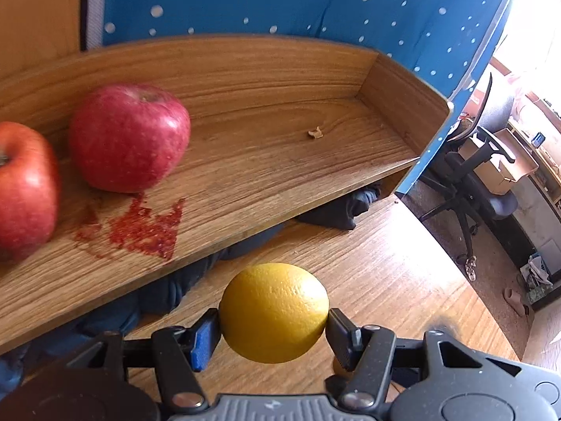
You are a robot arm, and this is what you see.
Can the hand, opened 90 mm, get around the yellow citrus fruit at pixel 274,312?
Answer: yes
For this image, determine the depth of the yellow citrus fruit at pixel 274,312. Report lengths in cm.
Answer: approx. 12.9 cm
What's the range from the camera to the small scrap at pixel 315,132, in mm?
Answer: approx. 232 mm
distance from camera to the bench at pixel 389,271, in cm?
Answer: approx. 26.4 cm
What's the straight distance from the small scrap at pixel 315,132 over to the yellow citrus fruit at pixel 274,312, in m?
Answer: approx. 0.165 m
